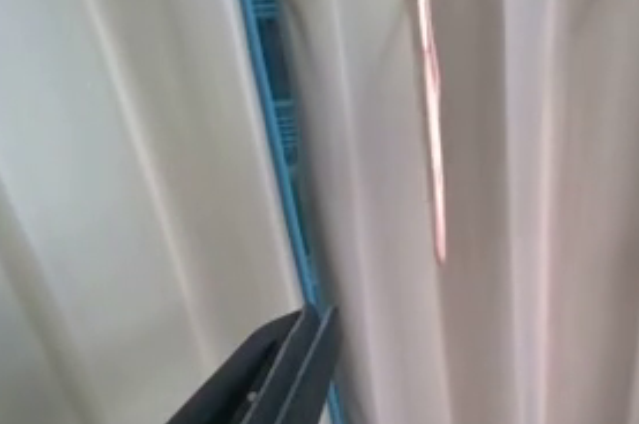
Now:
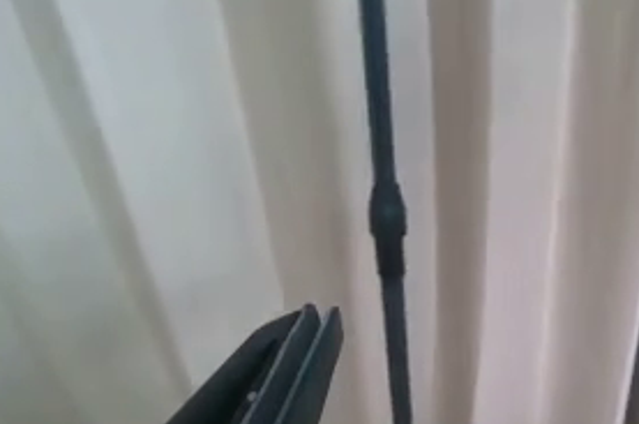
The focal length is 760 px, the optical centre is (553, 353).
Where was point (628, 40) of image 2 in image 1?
[184, 80]
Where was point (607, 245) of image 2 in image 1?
[254, 317]
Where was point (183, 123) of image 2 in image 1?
out of view
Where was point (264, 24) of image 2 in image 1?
out of view
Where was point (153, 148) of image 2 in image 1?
out of view
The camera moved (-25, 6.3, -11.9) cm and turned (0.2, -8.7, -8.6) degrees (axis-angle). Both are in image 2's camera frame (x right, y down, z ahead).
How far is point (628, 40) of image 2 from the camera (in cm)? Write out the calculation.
Same point in image 1: (184, 80)
Lens distortion: small
Without the rotation = (184, 80) rotated by (-0.2, 8.7, 8.6) degrees = (359, 57)
Shift in x = 359 - 628 = -269 px
Pixels from centre = 359 - 553 = -194 px
Depth = (focal length · move right - pixels from centre · move ahead) / shift = (760 · (-25) - (-194) · (-11.9)) / (-269) = (-19000 - 2308.6) / (-269) = -21308.6 / (-269) = 79.2 cm
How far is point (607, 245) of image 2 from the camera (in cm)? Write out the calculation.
Same point in image 1: (254, 317)
Lens distortion: small
Without the rotation = (254, 317) rotated by (-0.2, 8.7, 8.6) degrees = (388, 287)
Shift in x = 388 - 607 = -219 px
Pixels from centre = 388 - 553 = -165 px
Depth = (focal length · move right - pixels from centre · move ahead) / shift = (760 · (-25) - (-165) · (-11.9)) / (-219) = (-19000 - 1963.5) / (-219) = -20963.5 / (-219) = 95.7 cm
